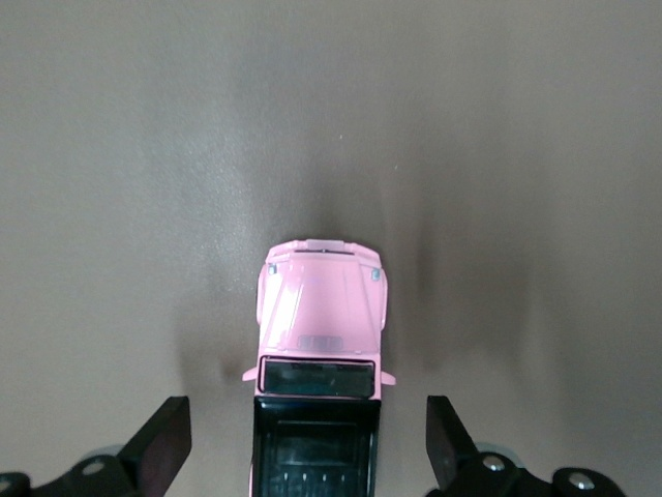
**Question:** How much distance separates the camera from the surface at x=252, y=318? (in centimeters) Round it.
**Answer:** About 18 cm.

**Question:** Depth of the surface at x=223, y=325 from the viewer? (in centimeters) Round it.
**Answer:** Depth: 18 cm.

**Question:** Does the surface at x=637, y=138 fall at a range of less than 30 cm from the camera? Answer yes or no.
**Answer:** yes

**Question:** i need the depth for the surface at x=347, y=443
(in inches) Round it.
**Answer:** It's 5 in away.

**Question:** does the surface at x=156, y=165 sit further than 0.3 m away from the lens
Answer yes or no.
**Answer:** no

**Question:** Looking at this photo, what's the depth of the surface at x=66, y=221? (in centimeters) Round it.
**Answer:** Its depth is about 17 cm.

